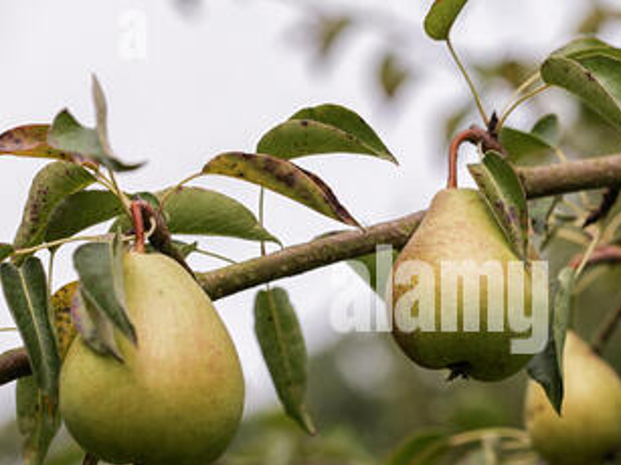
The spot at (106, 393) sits 53 cm from the camera.
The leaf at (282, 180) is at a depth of 58 cm.
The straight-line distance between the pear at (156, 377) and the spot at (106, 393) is 2 cm.
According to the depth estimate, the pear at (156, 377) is 54 cm from the camera.
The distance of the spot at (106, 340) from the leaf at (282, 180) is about 10 cm.
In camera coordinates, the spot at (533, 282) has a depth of 59 cm.
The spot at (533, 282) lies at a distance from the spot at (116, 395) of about 17 cm.
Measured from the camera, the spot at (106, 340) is 53 cm away.
